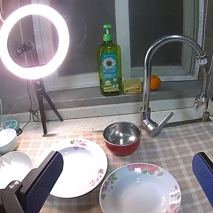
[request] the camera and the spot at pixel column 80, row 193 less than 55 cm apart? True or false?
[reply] True
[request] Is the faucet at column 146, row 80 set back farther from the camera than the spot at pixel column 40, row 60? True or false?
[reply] False
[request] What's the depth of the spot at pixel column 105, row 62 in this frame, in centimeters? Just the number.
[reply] 55.5
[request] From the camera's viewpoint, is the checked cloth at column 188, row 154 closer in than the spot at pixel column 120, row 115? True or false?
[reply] True
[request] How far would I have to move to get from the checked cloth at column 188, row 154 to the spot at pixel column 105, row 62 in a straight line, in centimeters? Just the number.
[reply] 42.7
